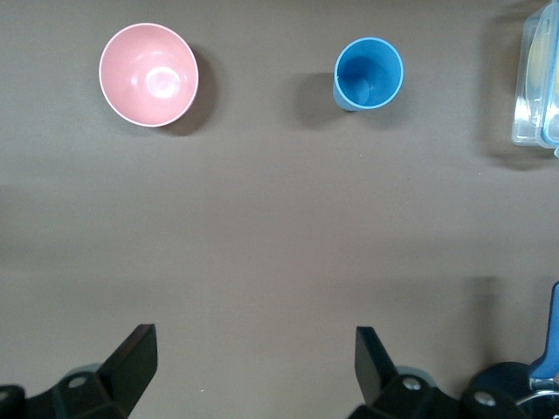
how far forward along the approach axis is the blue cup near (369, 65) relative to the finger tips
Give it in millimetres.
About 329 millimetres, forward only.

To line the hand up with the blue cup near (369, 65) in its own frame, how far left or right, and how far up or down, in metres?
Go 0.136 metres to the right and 0.224 metres up.

